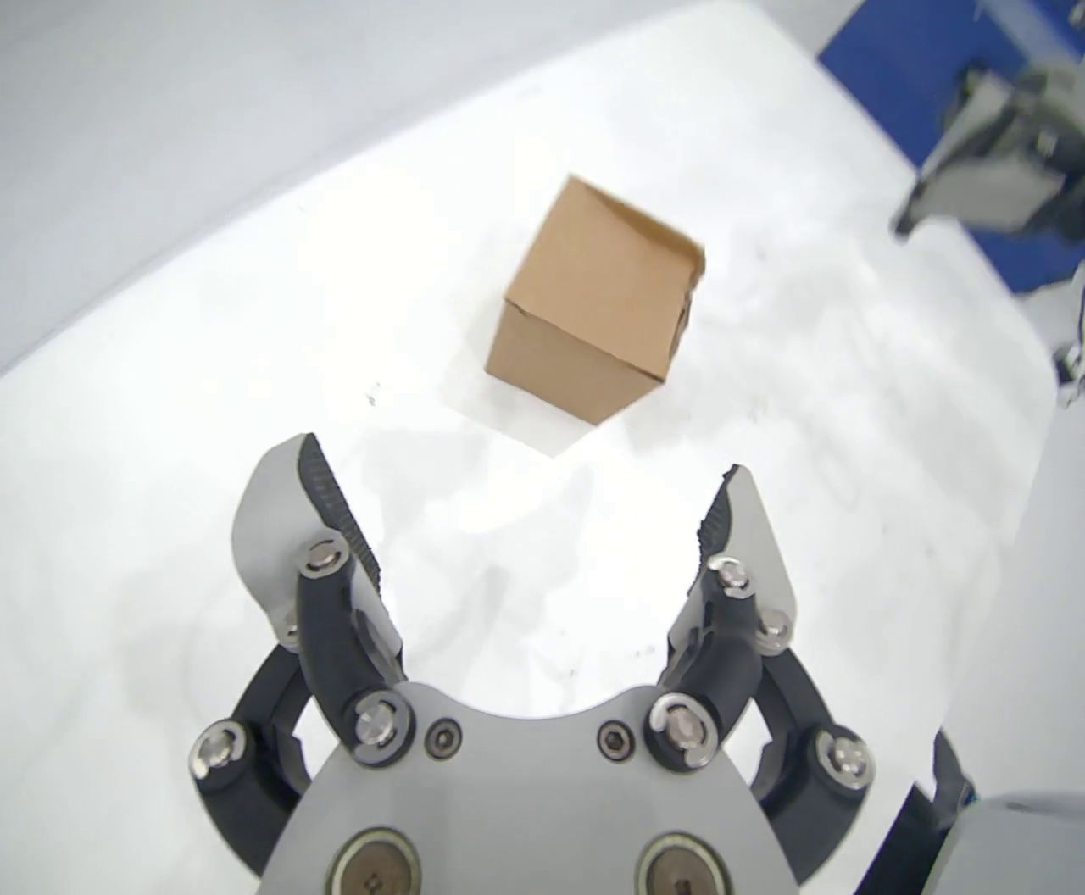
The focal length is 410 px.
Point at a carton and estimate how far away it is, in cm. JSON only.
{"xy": [598, 301], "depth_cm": 18.7}
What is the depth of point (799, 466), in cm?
29.3
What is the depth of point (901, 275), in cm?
37.0
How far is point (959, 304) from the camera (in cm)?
38.5
